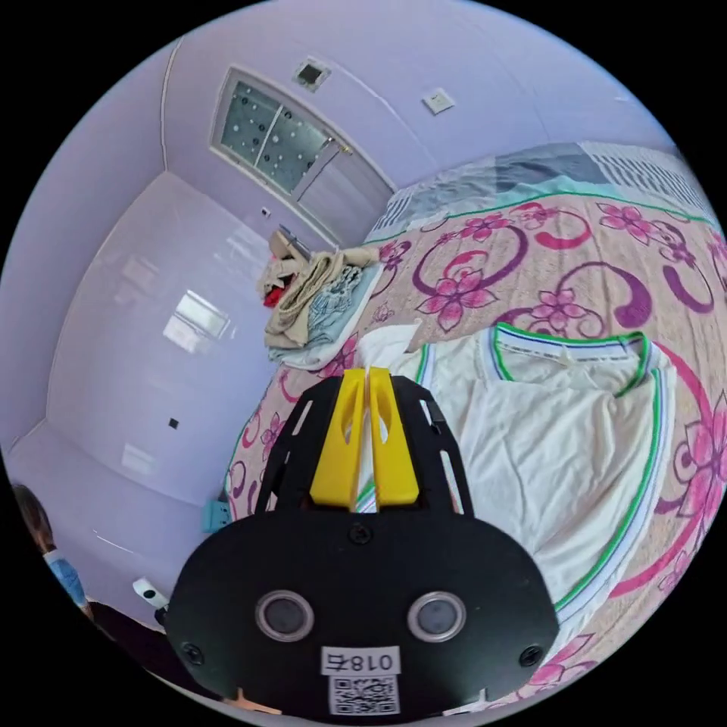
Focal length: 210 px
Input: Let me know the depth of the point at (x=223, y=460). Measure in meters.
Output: 2.064
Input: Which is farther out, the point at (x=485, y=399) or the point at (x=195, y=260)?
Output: point at (x=195, y=260)
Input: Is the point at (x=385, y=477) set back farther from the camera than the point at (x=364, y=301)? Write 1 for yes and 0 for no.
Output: 0
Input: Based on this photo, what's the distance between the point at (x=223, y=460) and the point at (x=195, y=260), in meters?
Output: 2.247
